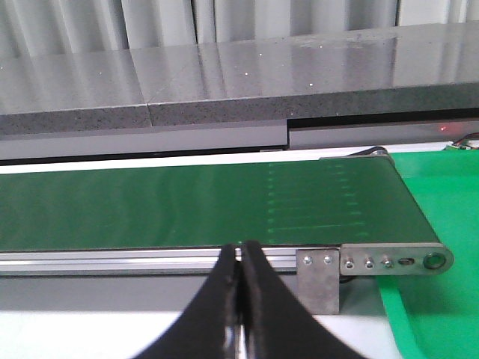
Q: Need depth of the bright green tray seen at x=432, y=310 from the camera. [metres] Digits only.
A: 0.306
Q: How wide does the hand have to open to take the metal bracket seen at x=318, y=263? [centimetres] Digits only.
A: 3.2
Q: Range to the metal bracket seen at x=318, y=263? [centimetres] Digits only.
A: 29.4
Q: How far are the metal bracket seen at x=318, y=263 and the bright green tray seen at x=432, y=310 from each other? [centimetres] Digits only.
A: 10.6
